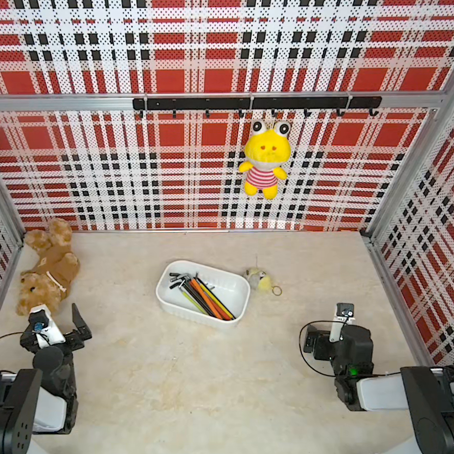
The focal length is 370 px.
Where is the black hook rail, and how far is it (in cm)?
(240, 104), 90.4 cm
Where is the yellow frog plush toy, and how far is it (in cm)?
(267, 148), 93.0 cm
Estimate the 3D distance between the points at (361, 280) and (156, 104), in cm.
76.4
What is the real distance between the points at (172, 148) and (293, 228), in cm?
51.1
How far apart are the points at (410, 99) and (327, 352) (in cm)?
63.9
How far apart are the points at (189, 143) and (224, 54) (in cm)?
24.6
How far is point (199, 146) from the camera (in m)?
1.05
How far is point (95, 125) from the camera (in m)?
0.99
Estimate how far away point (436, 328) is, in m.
0.99
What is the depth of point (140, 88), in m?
0.91
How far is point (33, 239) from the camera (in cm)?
112.4
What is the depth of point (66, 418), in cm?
69.9
